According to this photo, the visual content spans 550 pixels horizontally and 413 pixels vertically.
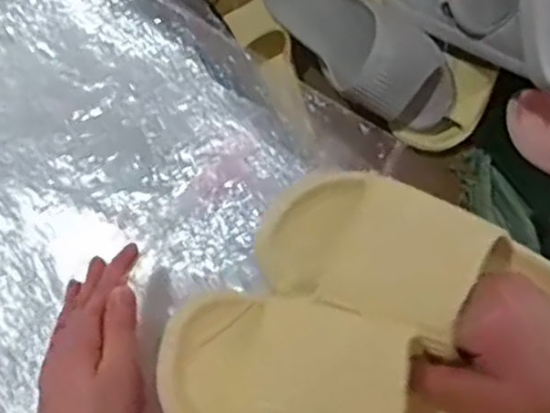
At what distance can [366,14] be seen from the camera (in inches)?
33.15

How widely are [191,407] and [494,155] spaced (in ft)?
2.055

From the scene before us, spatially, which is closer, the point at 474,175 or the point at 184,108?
the point at 184,108

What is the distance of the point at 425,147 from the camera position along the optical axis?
908 mm

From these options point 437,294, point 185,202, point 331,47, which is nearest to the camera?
point 437,294

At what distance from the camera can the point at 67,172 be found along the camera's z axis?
0.586 metres

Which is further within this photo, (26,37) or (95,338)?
(26,37)

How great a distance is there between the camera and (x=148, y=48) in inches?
24.59

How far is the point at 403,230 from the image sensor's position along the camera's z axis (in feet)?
1.544

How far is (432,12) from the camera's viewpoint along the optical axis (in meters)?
0.853

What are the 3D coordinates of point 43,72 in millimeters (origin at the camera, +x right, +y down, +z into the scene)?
(-201, -116, 613)

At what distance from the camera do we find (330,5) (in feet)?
2.748

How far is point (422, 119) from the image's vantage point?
904mm

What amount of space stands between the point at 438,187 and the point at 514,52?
0.622 ft

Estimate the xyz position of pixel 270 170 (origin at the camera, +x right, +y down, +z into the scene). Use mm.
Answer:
(-3, -30, 587)

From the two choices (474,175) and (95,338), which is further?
(474,175)

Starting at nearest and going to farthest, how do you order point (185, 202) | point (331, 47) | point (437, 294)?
point (437, 294) → point (185, 202) → point (331, 47)

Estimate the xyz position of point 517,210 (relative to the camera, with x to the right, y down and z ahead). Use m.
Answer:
(0.304, 0.003, 0.913)

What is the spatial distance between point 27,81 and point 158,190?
0.154 metres

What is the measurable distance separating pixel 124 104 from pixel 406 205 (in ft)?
0.875

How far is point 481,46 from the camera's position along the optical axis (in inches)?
33.25

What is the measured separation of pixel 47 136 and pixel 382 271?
307mm
